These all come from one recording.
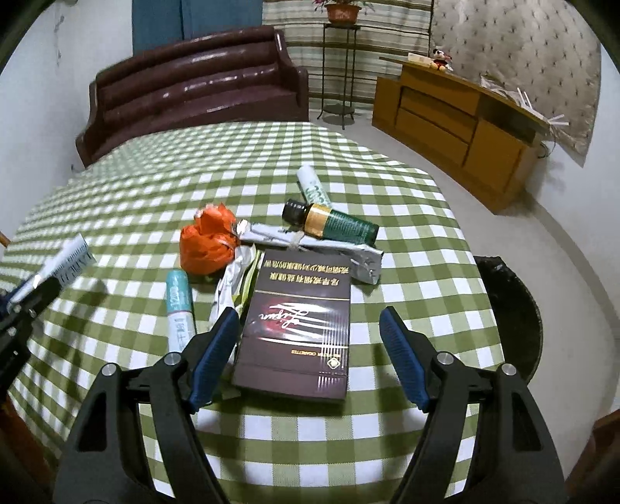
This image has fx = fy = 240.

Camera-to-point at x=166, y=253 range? About 16.6 cm
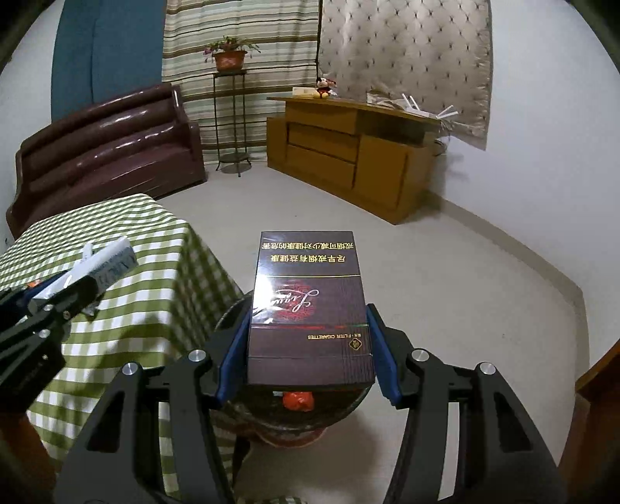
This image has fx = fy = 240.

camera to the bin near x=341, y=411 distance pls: About 20.6 cm
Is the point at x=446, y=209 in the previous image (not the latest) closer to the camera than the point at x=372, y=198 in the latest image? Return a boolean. True
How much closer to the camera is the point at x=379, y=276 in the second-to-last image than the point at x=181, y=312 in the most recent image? 5.6 cm
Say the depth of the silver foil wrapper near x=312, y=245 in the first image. About 15.4 cm
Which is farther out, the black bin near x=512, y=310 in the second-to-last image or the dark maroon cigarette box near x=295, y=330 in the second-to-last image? The black bin
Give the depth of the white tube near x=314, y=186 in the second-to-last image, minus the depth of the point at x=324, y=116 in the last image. -107.7 cm
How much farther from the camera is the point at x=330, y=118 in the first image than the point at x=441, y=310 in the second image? 93.2 cm
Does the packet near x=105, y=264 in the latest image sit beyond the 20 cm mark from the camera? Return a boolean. False
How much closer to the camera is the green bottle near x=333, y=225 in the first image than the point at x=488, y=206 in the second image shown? 104.7 cm
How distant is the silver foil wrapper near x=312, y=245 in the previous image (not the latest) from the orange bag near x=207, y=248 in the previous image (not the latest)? About 6.5 cm
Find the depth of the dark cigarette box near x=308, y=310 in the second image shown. About 10.1 cm
